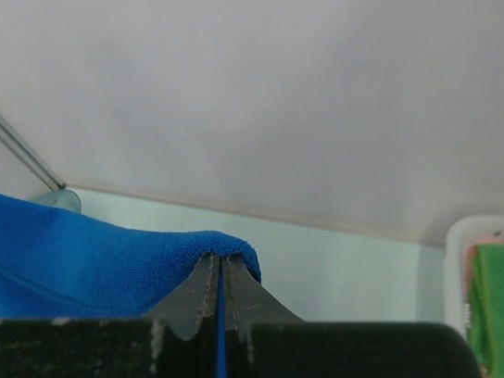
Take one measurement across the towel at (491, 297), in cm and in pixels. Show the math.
Actual span ≈ 13.7 cm
Opposite edges: (491, 245), (491, 377)
Apparent span = 377 - 245 = 132 px
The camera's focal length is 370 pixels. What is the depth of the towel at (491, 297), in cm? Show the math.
Distance from the camera = focal length · actual span / apparent span = 370 · 13.7 / 132 = 38.4 cm
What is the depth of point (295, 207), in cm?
58.1
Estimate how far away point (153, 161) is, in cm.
63.4
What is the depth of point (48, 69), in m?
0.548
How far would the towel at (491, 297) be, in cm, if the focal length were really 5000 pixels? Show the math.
Distance from the camera = focal length · actual span / apparent span = 5000 · 13.7 / 132 = 518.9 cm
